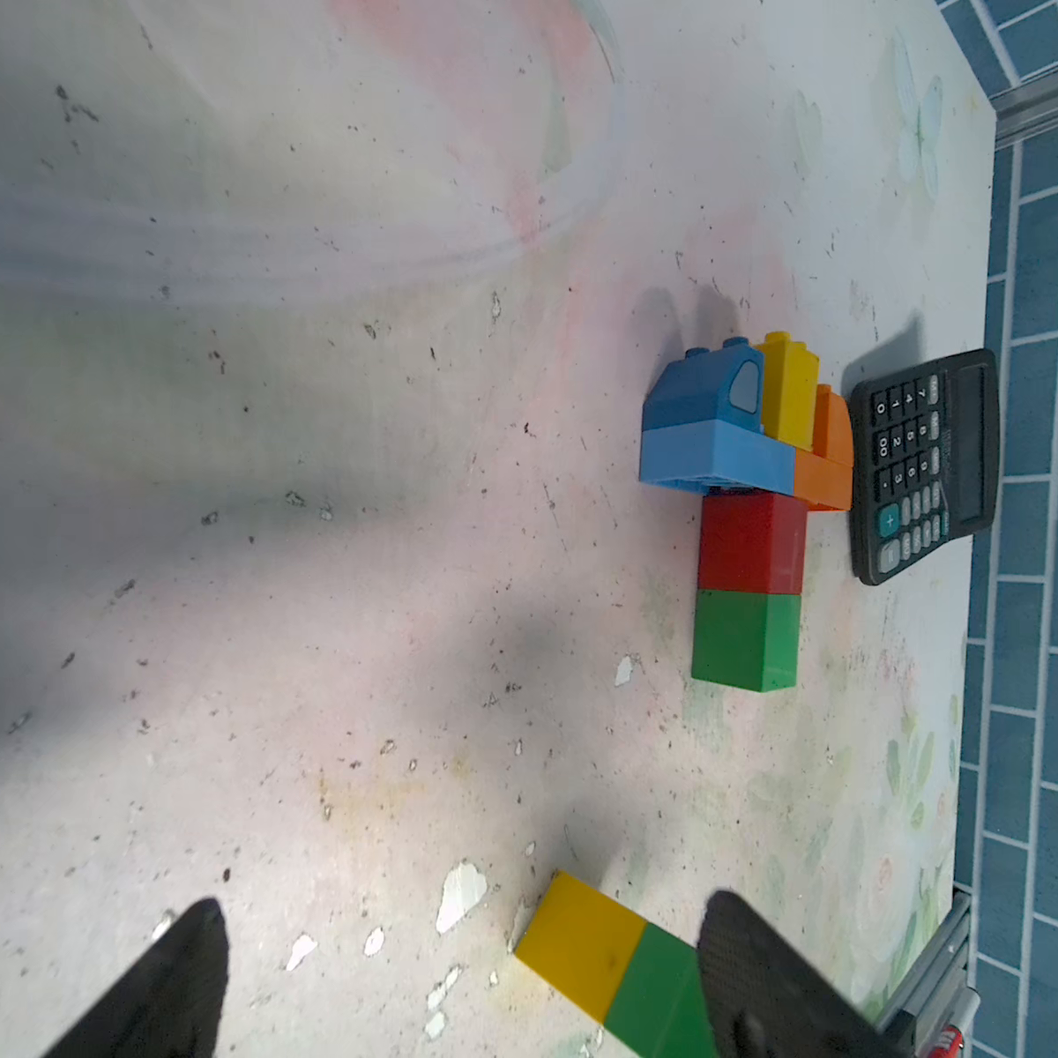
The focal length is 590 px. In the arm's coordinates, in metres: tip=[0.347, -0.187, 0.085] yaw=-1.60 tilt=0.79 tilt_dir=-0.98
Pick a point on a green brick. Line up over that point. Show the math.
Green brick: at (745, 626)
Going straight down, the gripper lands at: (284, 770)
Offset right in the picture ≈ 0.188 m
Offset up in the picture ≈ 0.021 m
Picture right, in the arm's axes = (cos(yaw), sin(yaw)) = (cos(-1.60), sin(-1.60)) = (-0.029, -1.000)
Picture up, in the arm's axes = (-sin(yaw), cos(yaw)) = (1.000, -0.029)
Move = offset right * picture right + offset up * picture up = 0.188 * (-0.029, -1.000) + 0.021 * (1.000, -0.029) = (0.016, -0.189) m
Goal = tip + move = (0.347, -0.187) + (0.016, -0.189) = (0.363, -0.376) m
Length of the move = sqrt(0.016^2 + (-0.189)^2) = 0.190 m
Lined up to begin with (within 0.02 m)? 0.190 >= 0.02, so no
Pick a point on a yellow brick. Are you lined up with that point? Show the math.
Yellow brick: at (581, 938)
Going straight down, the gripper lands at: (284, 770)
Offset right in the picture ≈ 0.092 m
Offset up in the picture ≈ -0.068 m
Picture right, in the arm's axes = (cos(yaw), sin(yaw)) = (cos(-1.60), sin(-1.60)) = (-0.029, -1.000)
Picture up, in the arm's axes = (-sin(yaw), cos(yaw)) = (1.000, -0.029)
Move = offset right * picture right + offset up * picture up = 0.092 * (-0.029, -1.000) + (-0.068) * (1.000, -0.029) = (-0.071, -0.090) m
Goal = tip + move = (0.347, -0.187) + (-0.071, -0.090) = (0.276, -0.277) m
Length of the move = sqrt((-0.071)^2 + (-0.090)^2) = 0.115 m
Lined up (within 0.02 m)? 0.115 >= 0.02, so no
